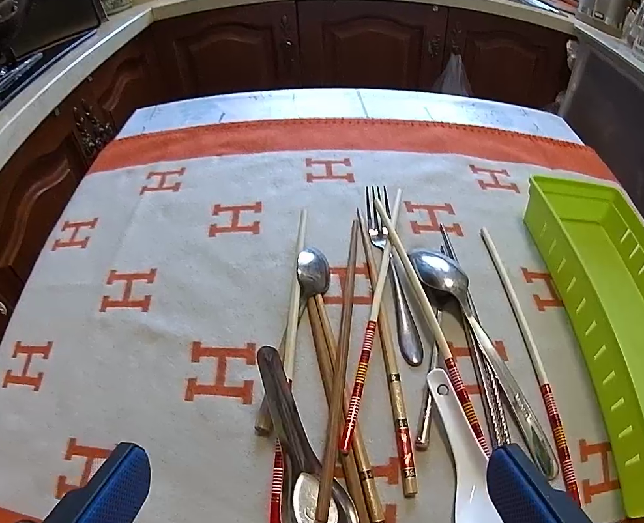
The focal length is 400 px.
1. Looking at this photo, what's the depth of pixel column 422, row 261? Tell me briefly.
Pixel column 422, row 261 sits 30.1 cm from the camera.
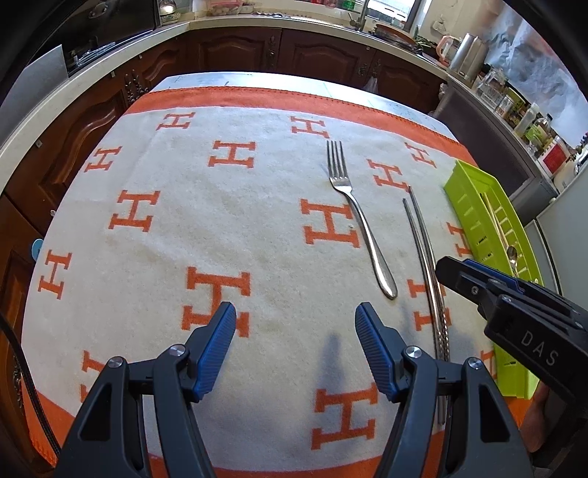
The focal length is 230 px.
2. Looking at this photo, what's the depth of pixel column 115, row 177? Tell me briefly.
Pixel column 115, row 177 sits 17.6 cm from the camera.
